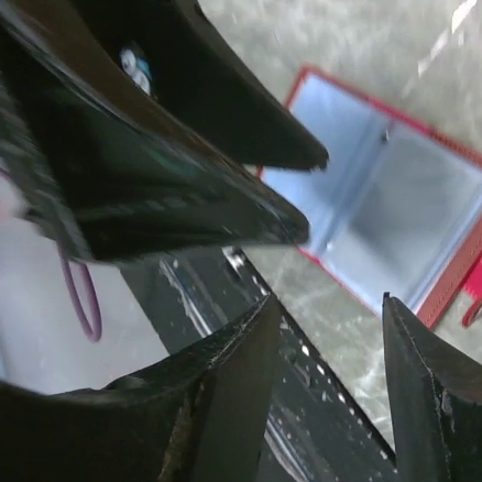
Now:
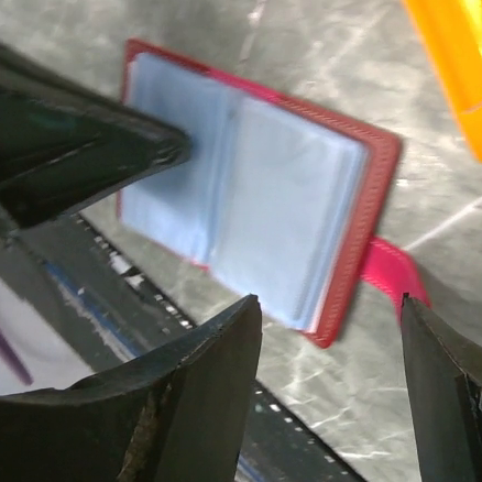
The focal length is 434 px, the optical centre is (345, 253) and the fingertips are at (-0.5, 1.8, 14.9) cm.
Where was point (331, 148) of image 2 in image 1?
[466, 177]
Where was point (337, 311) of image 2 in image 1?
[434, 314]
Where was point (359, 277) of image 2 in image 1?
[461, 287]
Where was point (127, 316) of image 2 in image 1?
[213, 293]
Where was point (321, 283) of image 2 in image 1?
[428, 287]
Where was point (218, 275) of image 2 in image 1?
[329, 265]
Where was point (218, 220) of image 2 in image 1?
[343, 220]
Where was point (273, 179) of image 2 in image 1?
[407, 195]
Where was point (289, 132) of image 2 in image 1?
[432, 159]
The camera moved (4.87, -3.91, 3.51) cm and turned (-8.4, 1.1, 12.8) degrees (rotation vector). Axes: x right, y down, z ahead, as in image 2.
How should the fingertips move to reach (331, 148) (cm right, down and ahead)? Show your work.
In image 1: (466, 177)
Lens distortion: small
Without the rotation = (466, 177) rotated by (8.4, -1.1, -12.8) degrees = (434, 85)
Parallax in x = 434 - 331 = 103 px
Pixels from centre = 434 - 345 = 89 px
Depth = (focal length * move right - pixels from centre * move ahead) / parallax = (434 * 4.87 - 89 * 3.51) / 103 = (2113.58 - 312.39) / 103 = 1801.19 / 103 = 17.5 cm
Right of the camera = (x - centre x) * depth / focal length = (331 - 345) * 17.5 / 434 = -0.6 cm
Down from the camera = (y - centre y) * depth / focal length = (148 - 253) * 17.5 / 434 = -4.2 cm
From the fingertips = (right, down, depth) - fingertips = (-0.6, -4.2, 17.5) - (-0.5, 1.8, 14.9) = (-0.1, -6.0, 2.6) cm
Between the fingers? no
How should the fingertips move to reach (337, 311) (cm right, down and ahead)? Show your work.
In image 1: (434, 314)
Lens distortion: small
Without the rotation = (434, 314) rotated by (8.4, -1.1, -12.8) degrees = (429, 230)
Parallax in x = 429 - 337 = 92 px
Pixels from centre = 429 - 345 = 84 px
Depth = (focal length * move right - pixels from centre * move ahead) / parallax = (434 * 4.87 - 84 * 3.51) / 92 = (2113.58 - 294.84) / 92 = 1818.74 / 92 = 19.8 cm
Right of the camera = (x - centre x) * depth / focal length = (337 - 345) * 19.8 / 434 = -0.4 cm
Down from the camera = (y - centre y) * depth / focal length = (311 - 253) * 19.8 / 434 = 2.6 cm
From the fingertips = (right, down, depth) - fingertips = (-0.4, 2.6, 19.8) - (-0.5, 1.8, 14.9) = (0.1, 0.8, 4.9) cm
Between the fingers? no
